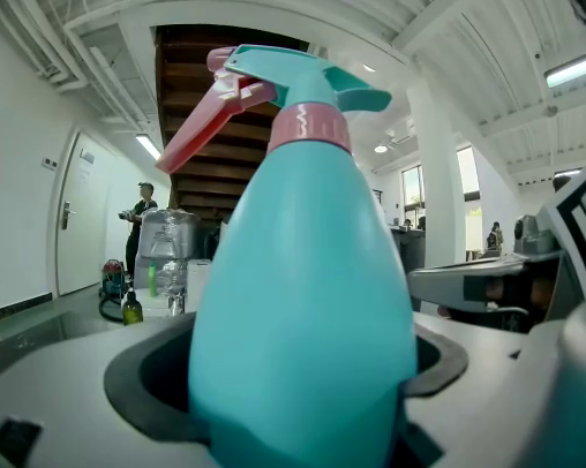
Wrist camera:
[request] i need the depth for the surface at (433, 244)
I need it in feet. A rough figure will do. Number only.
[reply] 3
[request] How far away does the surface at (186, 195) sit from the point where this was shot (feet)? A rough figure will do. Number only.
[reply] 7
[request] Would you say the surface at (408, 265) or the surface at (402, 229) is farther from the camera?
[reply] surface at (408, 265)
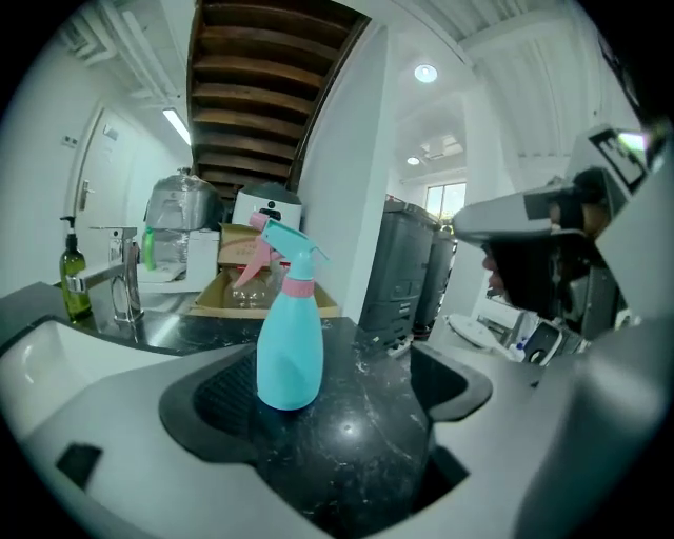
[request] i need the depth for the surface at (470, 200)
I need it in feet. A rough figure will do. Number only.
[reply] 3
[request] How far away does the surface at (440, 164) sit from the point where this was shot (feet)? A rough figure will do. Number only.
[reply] 17
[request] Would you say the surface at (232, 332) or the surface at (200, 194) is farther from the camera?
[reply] surface at (200, 194)
